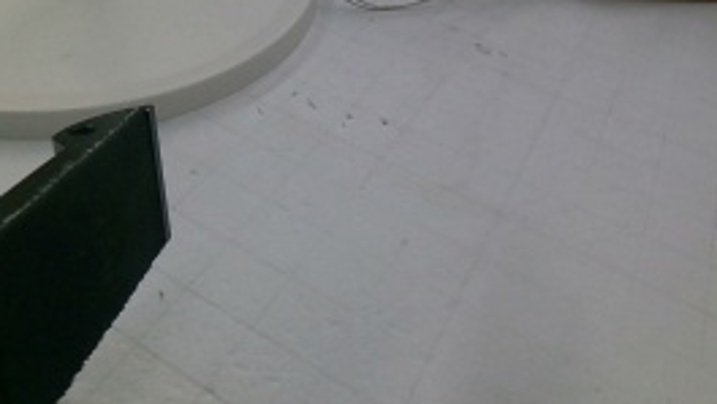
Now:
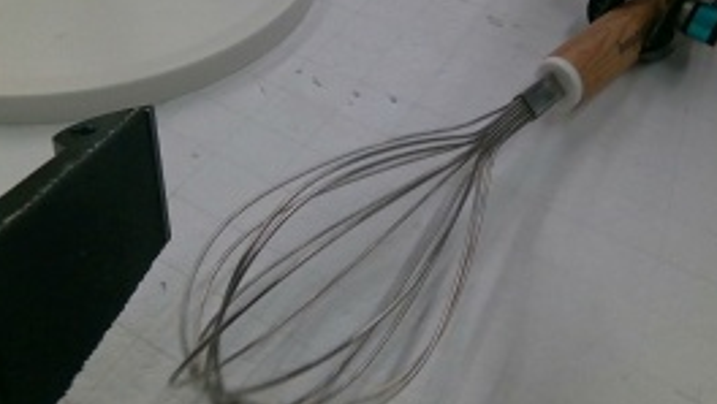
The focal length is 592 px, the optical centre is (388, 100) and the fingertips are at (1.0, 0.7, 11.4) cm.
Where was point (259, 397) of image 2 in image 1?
[250, 402]
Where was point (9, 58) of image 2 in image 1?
[18, 75]
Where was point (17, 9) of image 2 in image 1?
[26, 29]
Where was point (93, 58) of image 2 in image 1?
[98, 77]
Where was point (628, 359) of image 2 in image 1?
[602, 372]
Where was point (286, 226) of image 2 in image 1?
[281, 241]
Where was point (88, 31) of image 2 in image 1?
[93, 51]
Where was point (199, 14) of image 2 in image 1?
[200, 37]
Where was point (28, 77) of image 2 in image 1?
[36, 94]
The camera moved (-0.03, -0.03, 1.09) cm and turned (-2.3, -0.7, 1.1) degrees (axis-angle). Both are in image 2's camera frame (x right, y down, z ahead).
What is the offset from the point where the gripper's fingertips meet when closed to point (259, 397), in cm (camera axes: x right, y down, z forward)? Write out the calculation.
Match in image 1: (250, 402)
Lens distortion: small
Without the rotation = (250, 402) rotated by (2.3, 0.7, -1.1) degrees = (266, 374)
Disparity in y = 374 - 397 = -23 px
Pixels from centre = 374 - 100 = 274 px
Depth = (focal length * move down - pixels from centre * move ahead) / disparity = (592 * (-0.03) - 274 * 1.09) / (-23) = (-17.76 - 298.66) / (-23) = -316.42 / (-23) = 13.8 cm
Right of the camera = (x - centre x) * depth / focal length = (259 - 388) * 13.8 / 592 = -3.0 cm
Down from the camera = (y - centre y) * depth / focal length = (397 - 100) * 13.8 / 592 = 6.9 cm
From the fingertips = (right, down, depth) - fingertips = (-3.0, 6.9, 13.8) - (1.0, 0.7, 11.4) = (-4.0, 6.2, 2.4) cm
If I closed now, would that point be between the fingertips? no
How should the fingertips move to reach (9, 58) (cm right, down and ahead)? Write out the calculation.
Match in image 1: (18, 75)
Lens distortion: small
Without the rotation = (18, 75) rotated by (2.3, 0.7, -1.1) degrees = (27, 58)
Disparity in x = 27 - 9 = 18 px
Pixels from centre = 27 - 388 = -361 px
Depth = (focal length * move right - pixels from centre * move ahead) / disparity = (592 * (-0.03) - (-361) * 1.09) / 18 = (-17.76 - (-393.49)) / 18 = 375.73 / 18 = 20.9 cm
Right of the camera ≈ -13.6 cm
Down from the camera ≈ -1.5 cm
From the fingertips = (right, down, depth) - fingertips = (-13.6, -1.5, 20.9) - (1.0, 0.7, 11.4) = (-14.6, -2.2, 9.5) cm
If I closed now, would that point be between the fingertips? no
